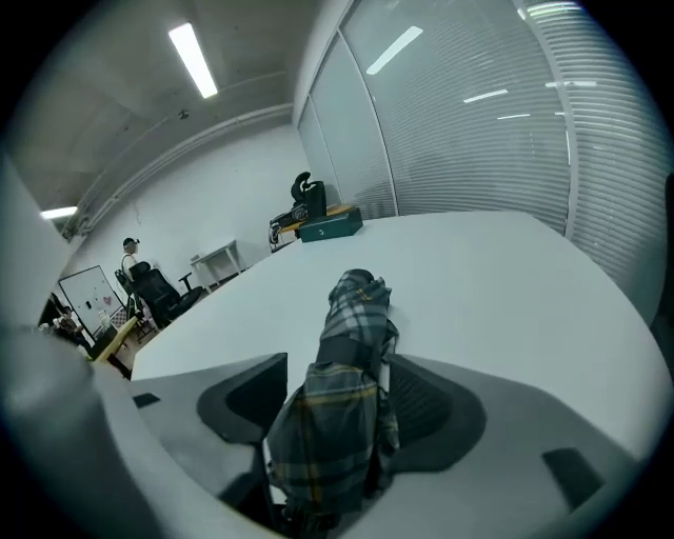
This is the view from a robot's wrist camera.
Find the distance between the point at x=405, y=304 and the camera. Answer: I'd say 206 millimetres.
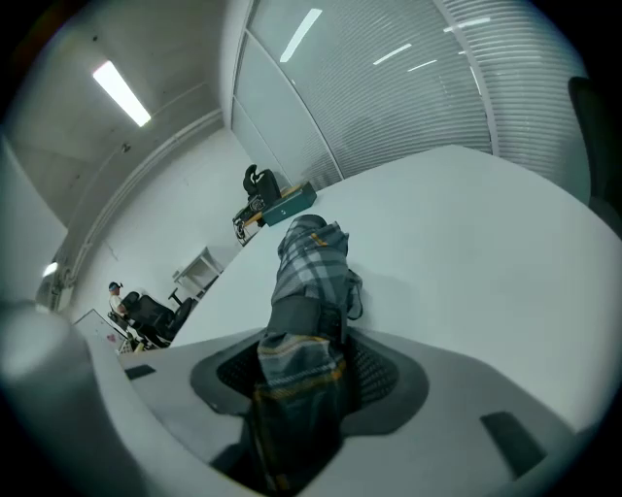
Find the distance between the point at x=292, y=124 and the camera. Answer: I'd say 1150 millimetres.
